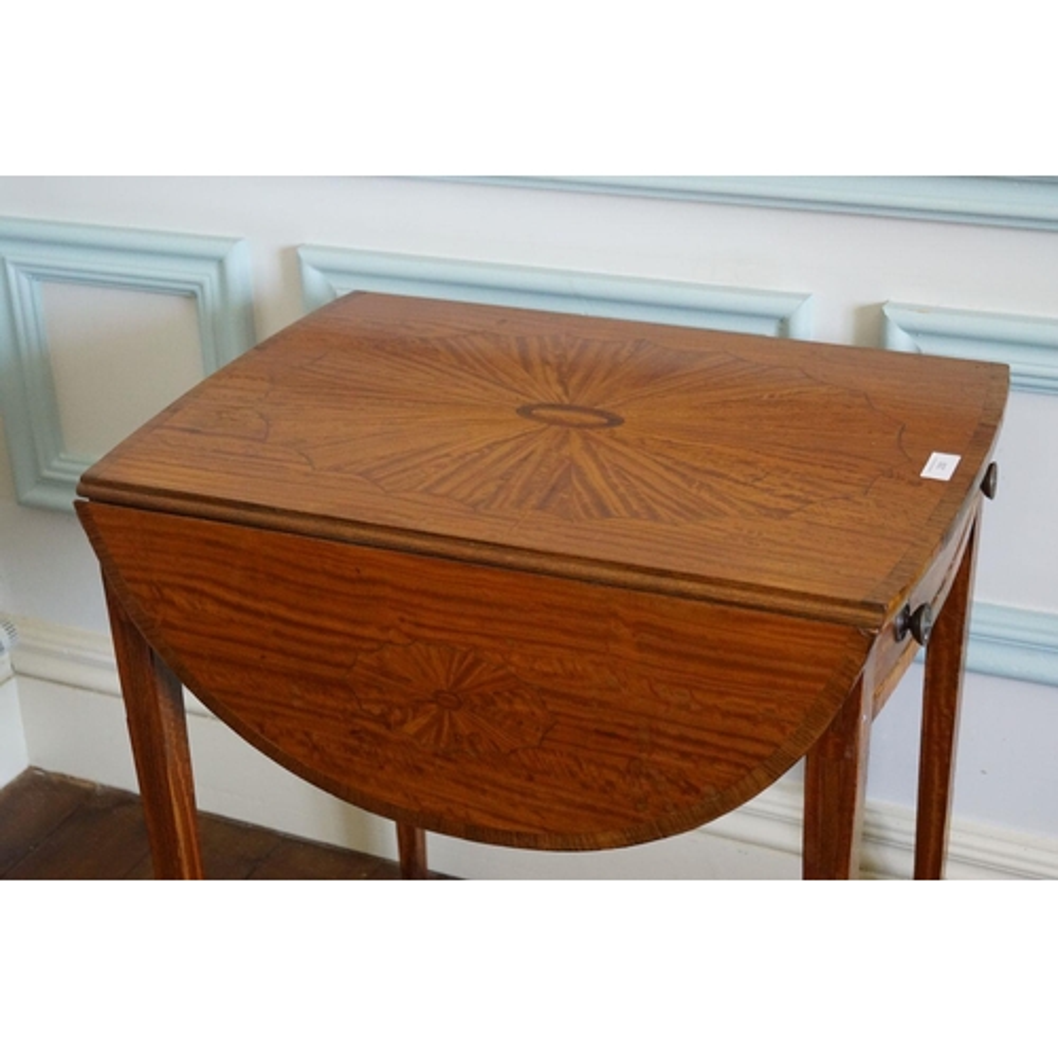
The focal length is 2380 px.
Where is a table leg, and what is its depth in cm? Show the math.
Location: (940, 718)
Edge pixels: (923, 879), (974, 523)
Span in the image = √((974 - 923)² + (879 - 523)²) = 360 px
Actual span ≈ 34.6 cm
Distance from the camera = focal length · actual span / span in the image = 2380 · 34.6 / 360 = 228.7 cm
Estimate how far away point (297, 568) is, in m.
1.917
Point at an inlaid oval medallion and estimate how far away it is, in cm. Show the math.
Location: (570, 415)
Edge pixels: (517, 411), (623, 422)
Span in the image = √((623 - 517)² + (422 - 411)²) = 107 px
Actual span ≈ 9.2 cm
Distance from the camera = focal length · actual span / span in the image = 2380 · 9.2 / 107 = 204.6 cm
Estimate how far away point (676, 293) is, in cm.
234.6
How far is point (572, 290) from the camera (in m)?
2.391
